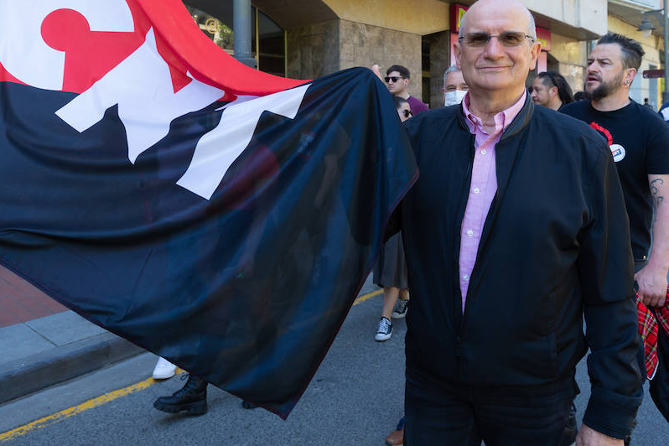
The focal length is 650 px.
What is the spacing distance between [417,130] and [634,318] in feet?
2.72

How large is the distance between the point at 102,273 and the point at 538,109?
143 cm

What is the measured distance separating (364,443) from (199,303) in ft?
6.12

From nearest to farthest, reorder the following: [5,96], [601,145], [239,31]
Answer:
1. [601,145]
2. [5,96]
3. [239,31]

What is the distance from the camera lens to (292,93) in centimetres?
214

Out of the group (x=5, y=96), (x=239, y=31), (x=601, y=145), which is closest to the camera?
(x=601, y=145)

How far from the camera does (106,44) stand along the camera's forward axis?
229 centimetres

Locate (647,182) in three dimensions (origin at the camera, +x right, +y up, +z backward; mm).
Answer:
(1503, 198, -3089)

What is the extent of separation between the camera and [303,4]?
11.6 meters

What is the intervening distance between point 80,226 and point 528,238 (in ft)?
4.47

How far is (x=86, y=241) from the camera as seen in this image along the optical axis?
81.0 inches

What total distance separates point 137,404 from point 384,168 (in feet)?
9.37

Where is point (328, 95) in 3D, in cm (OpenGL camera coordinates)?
(-2, 41, -206)

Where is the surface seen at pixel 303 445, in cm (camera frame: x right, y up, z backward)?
(-16, -115, -351)

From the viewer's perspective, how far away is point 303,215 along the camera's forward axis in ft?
6.42

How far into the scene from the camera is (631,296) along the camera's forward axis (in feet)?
6.17

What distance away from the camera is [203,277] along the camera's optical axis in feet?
6.58

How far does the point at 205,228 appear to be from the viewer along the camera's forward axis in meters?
2.04

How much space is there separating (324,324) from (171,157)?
75 centimetres

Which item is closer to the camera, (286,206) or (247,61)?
(286,206)

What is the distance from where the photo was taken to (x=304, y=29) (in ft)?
40.7

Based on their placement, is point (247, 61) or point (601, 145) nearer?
point (601, 145)

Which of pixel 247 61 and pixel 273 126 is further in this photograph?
pixel 247 61
